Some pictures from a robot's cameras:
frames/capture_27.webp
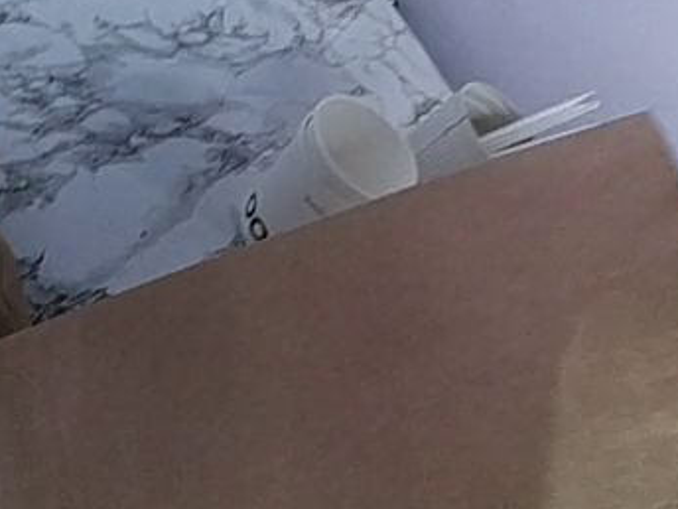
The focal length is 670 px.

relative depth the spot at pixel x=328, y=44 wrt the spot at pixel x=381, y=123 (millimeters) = 243
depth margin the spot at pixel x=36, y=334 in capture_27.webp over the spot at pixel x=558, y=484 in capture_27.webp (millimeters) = 117
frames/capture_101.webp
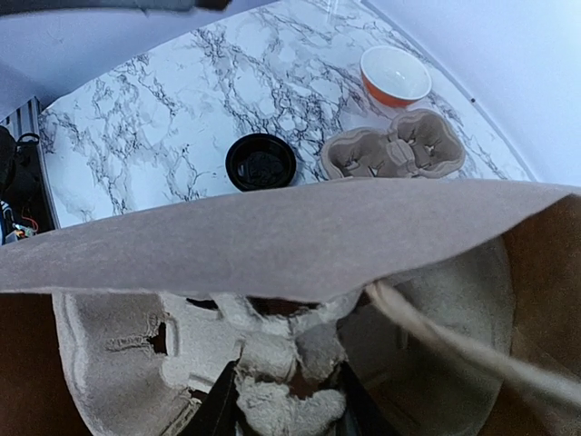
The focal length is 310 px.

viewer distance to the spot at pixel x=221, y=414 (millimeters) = 63
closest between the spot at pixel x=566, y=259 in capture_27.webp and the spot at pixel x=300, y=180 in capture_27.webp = spot at pixel x=566, y=259 in capture_27.webp
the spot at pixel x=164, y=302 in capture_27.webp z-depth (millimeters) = 249
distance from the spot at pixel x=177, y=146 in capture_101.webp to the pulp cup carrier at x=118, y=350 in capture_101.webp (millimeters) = 358
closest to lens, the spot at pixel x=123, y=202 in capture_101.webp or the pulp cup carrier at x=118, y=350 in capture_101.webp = pulp cup carrier at x=118, y=350 in capture_101.webp
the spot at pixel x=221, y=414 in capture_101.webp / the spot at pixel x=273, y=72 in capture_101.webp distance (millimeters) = 504
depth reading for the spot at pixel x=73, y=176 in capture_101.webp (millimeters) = 400
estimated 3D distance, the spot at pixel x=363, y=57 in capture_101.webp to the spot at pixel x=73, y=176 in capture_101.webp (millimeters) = 481
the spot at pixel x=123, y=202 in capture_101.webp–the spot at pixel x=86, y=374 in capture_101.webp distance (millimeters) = 333
